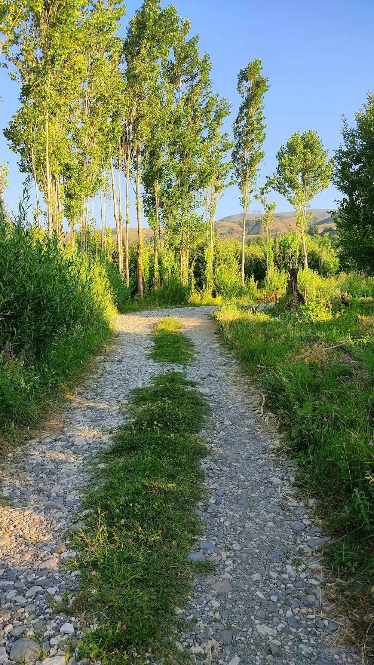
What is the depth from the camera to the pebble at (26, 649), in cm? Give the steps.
Edges: (12, 646), (39, 655)
True size across the line of sight ≈ 14.6 cm
Size in pixels = sqrt((39 - 12)^2 + (655 - 646)^2) = 28 px
Focal length ≈ 370 px
Depth = focal length * true size / size in pixels = 370 * 14.6 / 28 = 192.9 cm
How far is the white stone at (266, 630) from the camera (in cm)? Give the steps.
Edges: (256, 629), (277, 632)
True size across the line of sight ≈ 11.4 cm
Size in pixels = sqrt((277 - 256)^2 + (632 - 629)^2) = 21 px
Depth = focal length * true size / size in pixels = 370 * 11.4 / 21 = 200.9 cm
